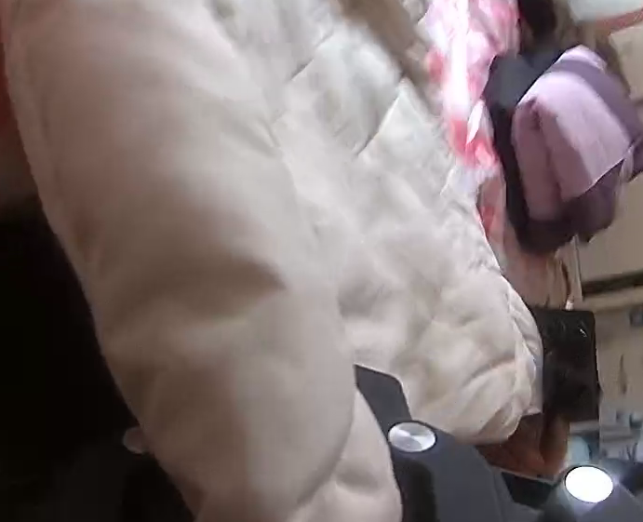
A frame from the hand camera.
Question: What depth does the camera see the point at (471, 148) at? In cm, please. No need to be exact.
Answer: 75 centimeters

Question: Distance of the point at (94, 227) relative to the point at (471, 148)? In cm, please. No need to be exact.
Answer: 73 centimeters

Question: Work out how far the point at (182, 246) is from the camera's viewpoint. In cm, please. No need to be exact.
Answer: 7 centimeters

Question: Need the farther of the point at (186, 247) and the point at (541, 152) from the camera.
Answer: the point at (541, 152)

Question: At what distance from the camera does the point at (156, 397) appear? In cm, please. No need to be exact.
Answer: 7 centimeters

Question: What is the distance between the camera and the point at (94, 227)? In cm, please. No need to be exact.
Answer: 8 centimeters

